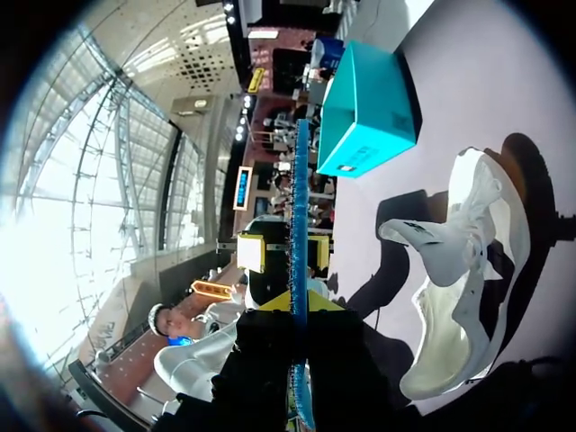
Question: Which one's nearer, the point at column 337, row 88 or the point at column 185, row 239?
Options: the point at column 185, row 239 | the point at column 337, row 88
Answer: the point at column 337, row 88

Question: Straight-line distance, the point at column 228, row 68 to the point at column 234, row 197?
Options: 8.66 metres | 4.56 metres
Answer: 4.56 metres

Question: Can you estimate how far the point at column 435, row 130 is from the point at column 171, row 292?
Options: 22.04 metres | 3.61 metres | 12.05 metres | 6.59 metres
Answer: 6.59 metres

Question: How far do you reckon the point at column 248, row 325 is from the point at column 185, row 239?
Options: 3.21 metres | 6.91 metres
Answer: 6.91 metres

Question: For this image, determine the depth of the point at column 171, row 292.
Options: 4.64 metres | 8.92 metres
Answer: 4.64 metres

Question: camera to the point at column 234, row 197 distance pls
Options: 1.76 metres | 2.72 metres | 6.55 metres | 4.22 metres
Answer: 6.55 metres

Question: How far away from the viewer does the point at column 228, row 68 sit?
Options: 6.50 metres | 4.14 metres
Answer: 4.14 metres

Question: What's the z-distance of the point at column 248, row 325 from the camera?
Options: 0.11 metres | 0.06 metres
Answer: 0.06 metres

